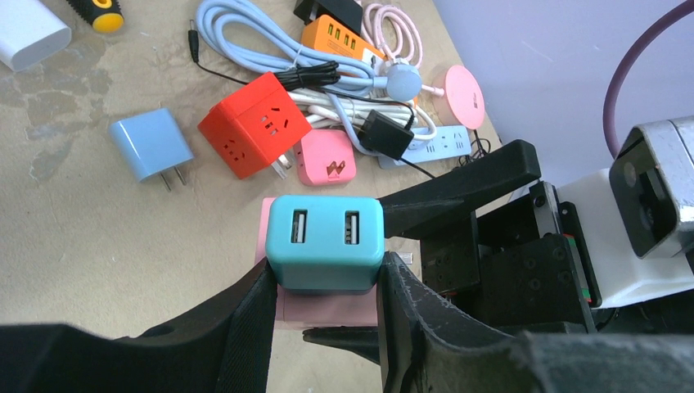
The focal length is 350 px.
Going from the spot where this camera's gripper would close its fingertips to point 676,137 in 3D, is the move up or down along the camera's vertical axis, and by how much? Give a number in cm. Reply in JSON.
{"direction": "up", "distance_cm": 4.5}

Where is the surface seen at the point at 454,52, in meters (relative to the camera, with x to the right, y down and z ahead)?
(0.172, -0.247, 0.589)

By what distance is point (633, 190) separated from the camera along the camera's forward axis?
0.446 feet

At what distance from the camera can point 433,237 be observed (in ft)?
0.74

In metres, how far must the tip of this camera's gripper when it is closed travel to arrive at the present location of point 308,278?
0.02

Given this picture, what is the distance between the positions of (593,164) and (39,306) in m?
0.76

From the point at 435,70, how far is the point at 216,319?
0.54 m

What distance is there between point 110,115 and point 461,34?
0.58 meters

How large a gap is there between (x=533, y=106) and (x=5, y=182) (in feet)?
2.28

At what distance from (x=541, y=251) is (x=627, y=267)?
32mm

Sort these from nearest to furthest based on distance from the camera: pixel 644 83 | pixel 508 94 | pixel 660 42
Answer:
pixel 660 42 < pixel 644 83 < pixel 508 94

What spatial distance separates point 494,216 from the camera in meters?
0.20

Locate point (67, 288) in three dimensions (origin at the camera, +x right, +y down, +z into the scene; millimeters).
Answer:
(-187, 58, 227)

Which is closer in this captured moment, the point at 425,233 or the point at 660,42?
the point at 425,233

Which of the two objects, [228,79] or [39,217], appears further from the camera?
[228,79]

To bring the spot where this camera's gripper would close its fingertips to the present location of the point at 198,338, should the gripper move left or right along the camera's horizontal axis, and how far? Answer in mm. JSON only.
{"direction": "left", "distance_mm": 22}

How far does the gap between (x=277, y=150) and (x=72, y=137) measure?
0.14 meters

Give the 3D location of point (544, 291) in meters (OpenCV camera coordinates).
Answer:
(0.085, 0.041, 0.155)

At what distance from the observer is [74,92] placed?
246 mm

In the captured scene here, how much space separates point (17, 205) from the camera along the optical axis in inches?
8.61

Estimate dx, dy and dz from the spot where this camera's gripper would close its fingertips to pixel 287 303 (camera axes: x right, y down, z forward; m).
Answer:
(-0.020, 0.021, 0.006)

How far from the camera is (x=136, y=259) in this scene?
0.835ft

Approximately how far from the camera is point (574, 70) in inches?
21.92

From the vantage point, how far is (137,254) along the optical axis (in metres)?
0.26

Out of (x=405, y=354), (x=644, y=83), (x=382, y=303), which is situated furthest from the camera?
(x=644, y=83)

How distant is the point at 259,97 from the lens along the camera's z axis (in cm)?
27.3

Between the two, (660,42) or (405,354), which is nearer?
(405,354)
